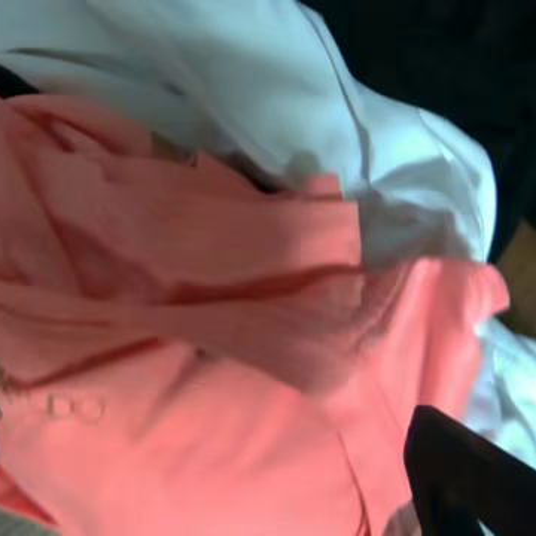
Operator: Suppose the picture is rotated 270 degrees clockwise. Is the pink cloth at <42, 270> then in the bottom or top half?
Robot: bottom
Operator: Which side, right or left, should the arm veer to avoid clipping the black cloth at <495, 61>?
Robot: left
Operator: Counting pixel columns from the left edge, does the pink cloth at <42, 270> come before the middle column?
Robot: yes
